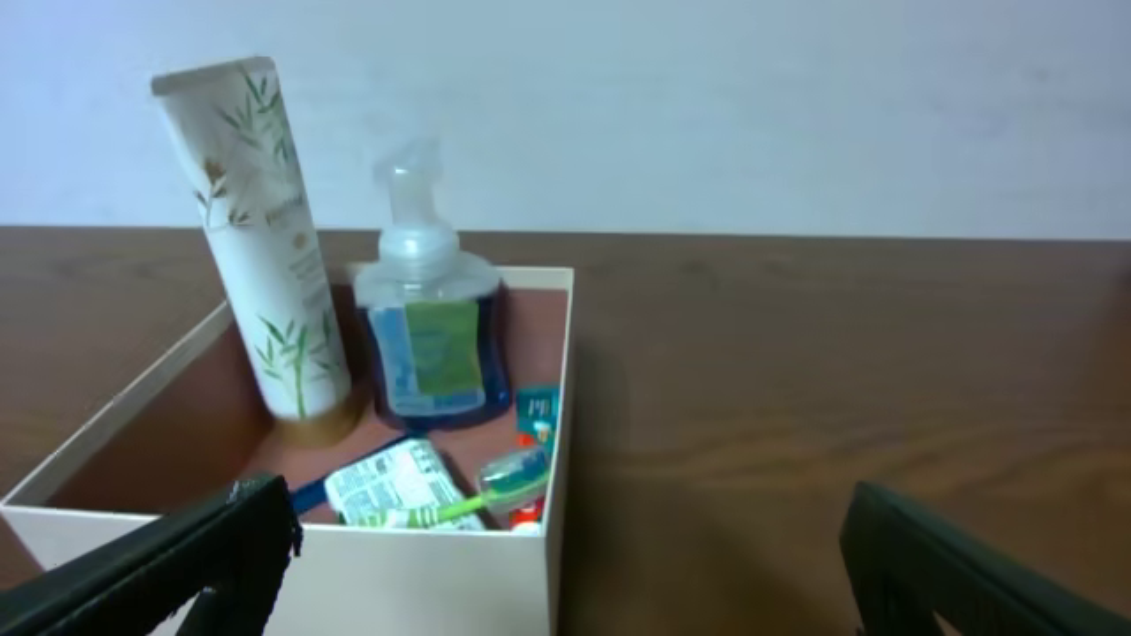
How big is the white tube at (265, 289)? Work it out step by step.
Physical size ≈ 18.2 cm
Endpoints: (210, 67), (300, 425)
Apparent size = √((300 − 210)² + (425 − 67)²) = 369 px
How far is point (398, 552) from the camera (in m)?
0.177
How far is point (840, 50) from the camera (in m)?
0.502
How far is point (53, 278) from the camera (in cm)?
53.2
